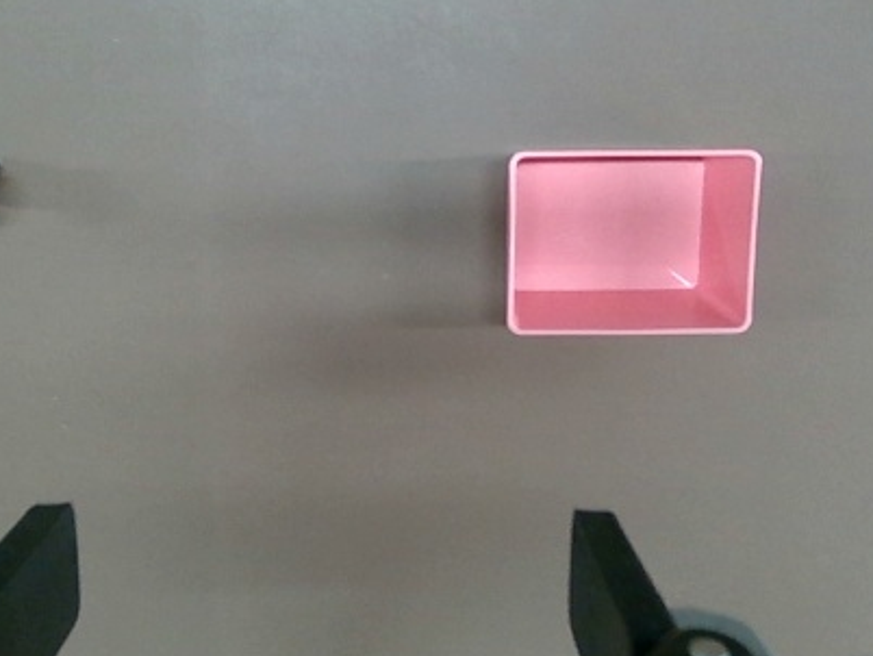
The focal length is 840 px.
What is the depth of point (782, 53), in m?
0.54
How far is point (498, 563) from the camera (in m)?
0.60
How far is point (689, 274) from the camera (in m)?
0.56
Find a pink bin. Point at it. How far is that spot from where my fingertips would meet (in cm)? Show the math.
Where the fingertips would meet: pixel (332, 531), depth ~ 16.4 cm
Pink bin: pixel (630, 242), depth ~ 55.5 cm
Ahead = object depth - fingertip depth = 55.5 - 16.4 = 39.1 cm
Right of the fingertips ~ 17.1 cm
Down from the fingertips ~ -4.8 cm
Total distance = sqrt(ahead**2 + right**2 + down**2) = sqrt(39.1**2 + 17.1**2 + (-4.8)**2) = 42.9 cm
